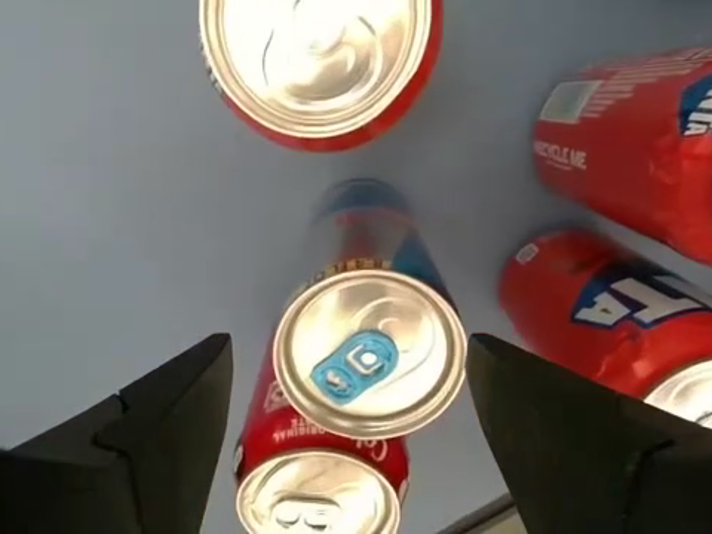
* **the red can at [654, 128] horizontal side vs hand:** right
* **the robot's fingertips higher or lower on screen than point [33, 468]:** higher
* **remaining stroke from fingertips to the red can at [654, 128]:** 0.05m
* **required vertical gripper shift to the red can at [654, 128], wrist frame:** 0.05m up
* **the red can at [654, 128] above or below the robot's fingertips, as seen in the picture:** above
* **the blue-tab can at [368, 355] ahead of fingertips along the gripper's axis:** 0.02m
